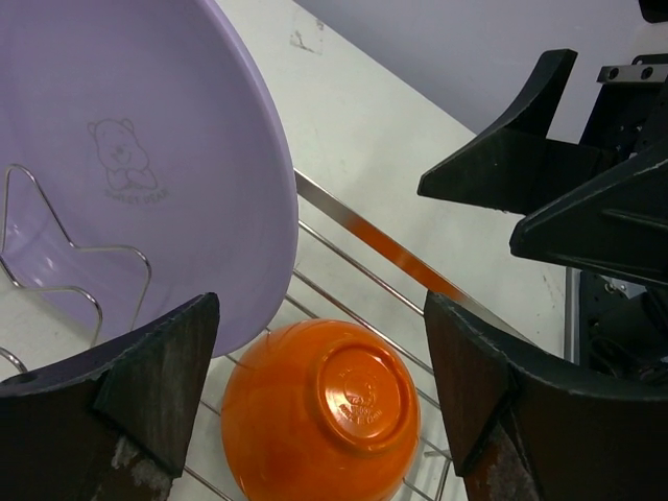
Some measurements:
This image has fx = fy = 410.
Is the statement 'the faint bear emblem is to the left of the gripper, as the camera sees it' false or true?
=> True
If the next step is backing off from the faint bear emblem, which way, right or left in the camera image, should the gripper head?
=> Right
